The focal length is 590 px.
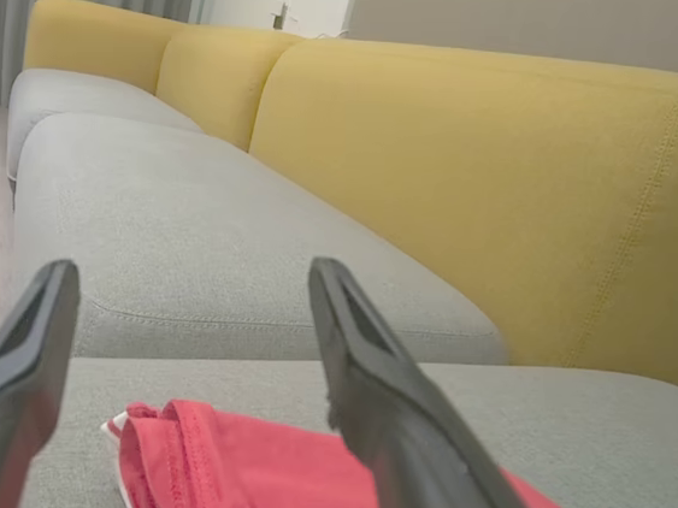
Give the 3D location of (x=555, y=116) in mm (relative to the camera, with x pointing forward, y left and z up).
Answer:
(837, -270, 179)

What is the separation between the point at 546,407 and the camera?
1.639ft

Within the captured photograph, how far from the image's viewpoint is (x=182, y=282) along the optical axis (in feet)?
1.912

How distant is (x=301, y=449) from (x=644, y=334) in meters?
0.664

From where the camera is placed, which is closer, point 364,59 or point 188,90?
point 364,59

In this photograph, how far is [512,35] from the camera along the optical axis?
1323 mm

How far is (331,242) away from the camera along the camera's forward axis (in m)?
0.811

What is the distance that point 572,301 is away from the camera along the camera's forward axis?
0.789 meters

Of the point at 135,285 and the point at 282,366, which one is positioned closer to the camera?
the point at 282,366

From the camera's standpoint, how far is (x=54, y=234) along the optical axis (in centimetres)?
66.1

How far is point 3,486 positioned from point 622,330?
0.817 m

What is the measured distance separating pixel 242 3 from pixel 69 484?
2716 mm

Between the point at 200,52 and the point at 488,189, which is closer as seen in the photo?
the point at 488,189

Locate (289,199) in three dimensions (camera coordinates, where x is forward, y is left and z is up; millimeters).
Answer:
(1017, 85, 94)

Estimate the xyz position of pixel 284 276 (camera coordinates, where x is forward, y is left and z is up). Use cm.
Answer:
(66.4, 6.1, -2.5)

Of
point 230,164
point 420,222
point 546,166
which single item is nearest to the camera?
point 546,166

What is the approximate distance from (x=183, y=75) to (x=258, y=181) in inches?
52.24

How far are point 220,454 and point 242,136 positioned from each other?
1544 millimetres

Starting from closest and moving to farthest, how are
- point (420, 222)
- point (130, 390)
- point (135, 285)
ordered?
point (130, 390)
point (135, 285)
point (420, 222)

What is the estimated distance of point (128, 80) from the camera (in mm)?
2505

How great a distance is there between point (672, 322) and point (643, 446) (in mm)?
385

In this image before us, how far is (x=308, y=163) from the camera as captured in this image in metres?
1.340

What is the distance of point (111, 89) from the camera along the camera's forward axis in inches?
76.40
